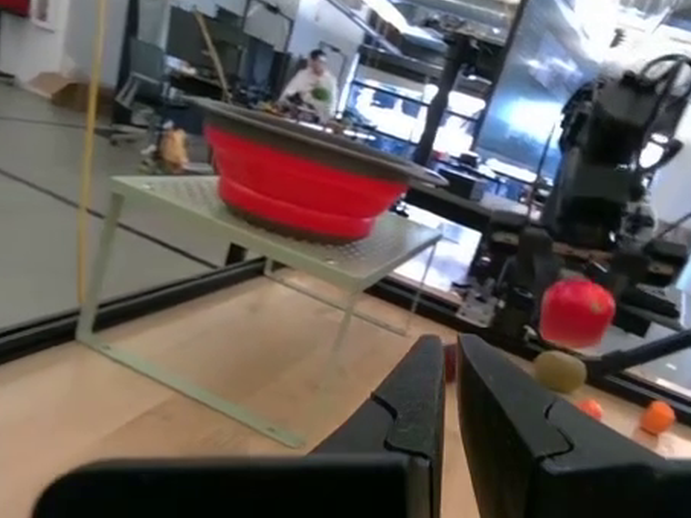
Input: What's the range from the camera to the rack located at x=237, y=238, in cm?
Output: 38.6 centimeters
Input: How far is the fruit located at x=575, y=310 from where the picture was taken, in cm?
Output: 38.3 centimeters
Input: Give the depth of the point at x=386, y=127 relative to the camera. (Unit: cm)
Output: 438.9 centimeters
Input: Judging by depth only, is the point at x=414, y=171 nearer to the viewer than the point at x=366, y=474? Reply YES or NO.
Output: NO
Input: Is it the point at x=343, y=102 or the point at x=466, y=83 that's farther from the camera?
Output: The point at x=343, y=102
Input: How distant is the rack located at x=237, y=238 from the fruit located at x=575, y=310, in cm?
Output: 27.4 centimeters
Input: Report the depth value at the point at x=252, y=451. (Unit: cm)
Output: 38.0 centimeters
